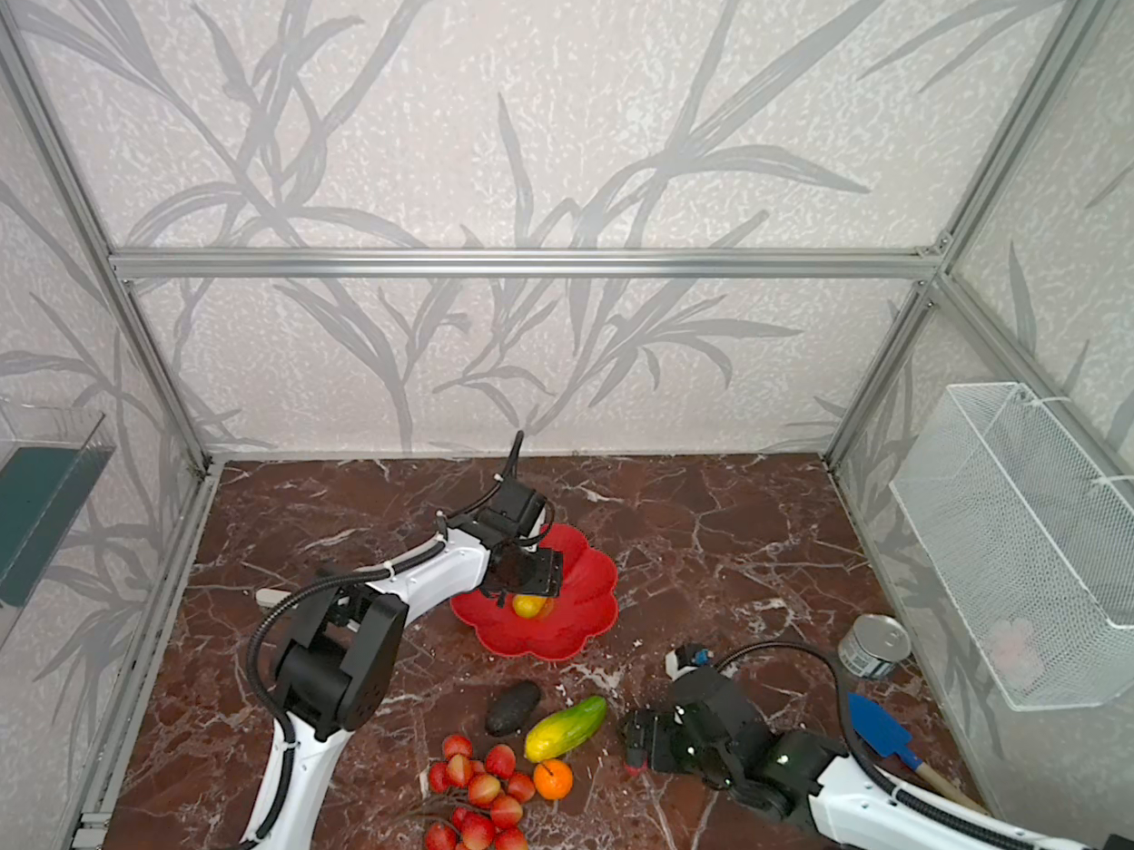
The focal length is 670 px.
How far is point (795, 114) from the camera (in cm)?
83.9
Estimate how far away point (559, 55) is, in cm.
78.8
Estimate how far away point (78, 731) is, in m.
0.926
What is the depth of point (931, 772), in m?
0.867
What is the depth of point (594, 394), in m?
1.182
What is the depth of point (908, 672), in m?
0.966
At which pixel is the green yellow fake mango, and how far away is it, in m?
(548, 740), 0.858 m
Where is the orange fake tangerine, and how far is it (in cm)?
(554, 780), 83.9 cm
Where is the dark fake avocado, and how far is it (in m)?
(514, 708), 0.879 m
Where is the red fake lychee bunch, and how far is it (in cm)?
(489, 797), 79.1 cm
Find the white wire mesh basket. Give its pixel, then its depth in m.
(1046, 603), 0.792 m
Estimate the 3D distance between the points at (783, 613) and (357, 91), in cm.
93.7
